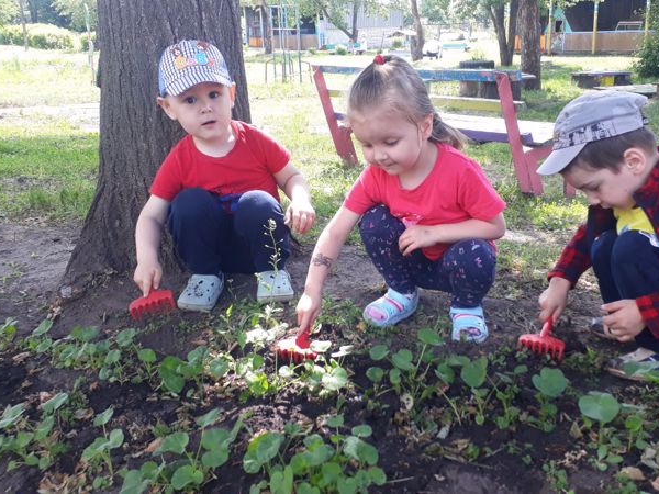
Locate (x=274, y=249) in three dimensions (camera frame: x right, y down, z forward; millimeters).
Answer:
(-238, 12, 2869)

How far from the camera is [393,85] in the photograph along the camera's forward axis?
2.15 metres

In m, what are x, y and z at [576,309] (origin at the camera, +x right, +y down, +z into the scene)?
(1.03, 0.26, 2.68)

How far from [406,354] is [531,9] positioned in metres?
11.7

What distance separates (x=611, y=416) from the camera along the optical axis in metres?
1.68

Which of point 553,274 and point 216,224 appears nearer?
point 553,274

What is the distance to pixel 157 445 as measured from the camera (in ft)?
6.63

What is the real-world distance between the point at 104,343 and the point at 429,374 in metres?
1.23

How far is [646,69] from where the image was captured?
1382 cm

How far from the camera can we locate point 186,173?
284 cm

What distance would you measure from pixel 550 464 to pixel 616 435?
9.1 inches

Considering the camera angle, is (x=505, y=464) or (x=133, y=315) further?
(x=133, y=315)

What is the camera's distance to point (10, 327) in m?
2.71

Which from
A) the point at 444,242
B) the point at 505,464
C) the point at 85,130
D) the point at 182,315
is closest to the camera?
the point at 505,464

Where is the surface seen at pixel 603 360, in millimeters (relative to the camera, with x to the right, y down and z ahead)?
(924, 384, 2169)

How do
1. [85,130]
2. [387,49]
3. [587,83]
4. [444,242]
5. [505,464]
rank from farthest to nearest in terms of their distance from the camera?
[387,49] > [587,83] > [85,130] > [444,242] > [505,464]

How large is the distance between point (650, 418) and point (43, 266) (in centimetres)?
303

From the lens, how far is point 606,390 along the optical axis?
6.67ft

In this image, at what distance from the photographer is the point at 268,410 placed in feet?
6.82

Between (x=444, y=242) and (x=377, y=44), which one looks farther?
(x=377, y=44)

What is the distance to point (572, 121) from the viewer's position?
1.99 m

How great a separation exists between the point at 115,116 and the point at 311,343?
1570 mm

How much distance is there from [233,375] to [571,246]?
1297 millimetres
